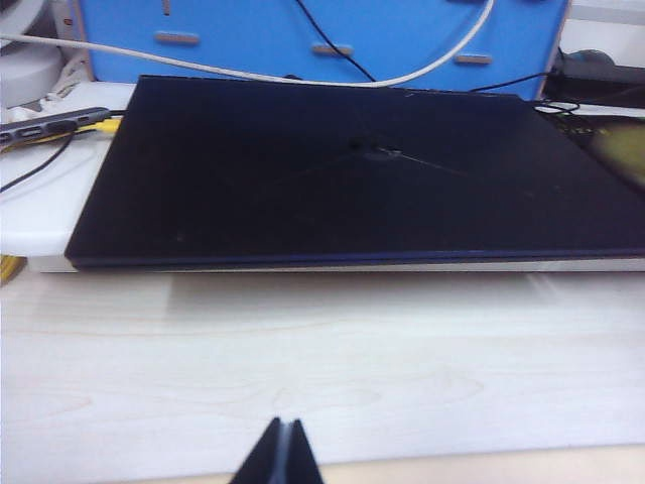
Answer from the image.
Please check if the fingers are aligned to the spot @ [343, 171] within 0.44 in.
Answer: no
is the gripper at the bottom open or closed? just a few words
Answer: looks closed
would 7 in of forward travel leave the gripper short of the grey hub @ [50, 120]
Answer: yes
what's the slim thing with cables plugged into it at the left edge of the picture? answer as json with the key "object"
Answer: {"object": "grey hub"}
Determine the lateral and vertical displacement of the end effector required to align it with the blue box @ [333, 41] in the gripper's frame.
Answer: 0.3 in right and 1.3 in up
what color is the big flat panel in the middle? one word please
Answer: black
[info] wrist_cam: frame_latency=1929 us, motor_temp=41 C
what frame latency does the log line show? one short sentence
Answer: the frame latency is 1929 us.
